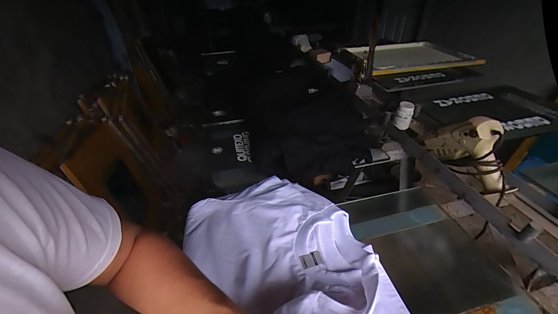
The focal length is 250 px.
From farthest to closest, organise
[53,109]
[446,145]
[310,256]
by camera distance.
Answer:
[53,109], [446,145], [310,256]

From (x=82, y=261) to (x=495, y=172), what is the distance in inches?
37.19

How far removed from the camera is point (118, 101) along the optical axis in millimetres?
1577

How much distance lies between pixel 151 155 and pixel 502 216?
188.7cm

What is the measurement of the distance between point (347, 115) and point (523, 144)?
218.4 centimetres

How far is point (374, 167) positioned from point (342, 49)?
4.051ft

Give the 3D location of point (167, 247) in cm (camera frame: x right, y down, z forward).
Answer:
(-15.1, 12.2, 34.4)

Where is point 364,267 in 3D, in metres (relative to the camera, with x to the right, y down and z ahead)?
(0.158, 0.204, 0.472)

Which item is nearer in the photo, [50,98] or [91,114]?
[50,98]

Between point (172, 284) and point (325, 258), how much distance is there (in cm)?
30.5

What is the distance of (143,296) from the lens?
309mm

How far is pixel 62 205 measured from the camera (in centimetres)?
23.3

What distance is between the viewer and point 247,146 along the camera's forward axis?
973 millimetres

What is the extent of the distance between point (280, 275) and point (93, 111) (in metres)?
1.519

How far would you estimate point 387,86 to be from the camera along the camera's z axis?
1.646 meters

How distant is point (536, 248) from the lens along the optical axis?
0.581 metres

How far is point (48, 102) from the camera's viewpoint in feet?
4.226

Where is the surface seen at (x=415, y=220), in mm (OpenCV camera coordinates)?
(367, 170, 685)

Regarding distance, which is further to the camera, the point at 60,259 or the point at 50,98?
the point at 50,98

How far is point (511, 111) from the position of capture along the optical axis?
1269mm

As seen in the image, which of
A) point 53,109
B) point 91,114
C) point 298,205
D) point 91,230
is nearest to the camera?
point 91,230

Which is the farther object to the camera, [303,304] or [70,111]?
[70,111]

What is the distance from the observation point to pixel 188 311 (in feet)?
0.915
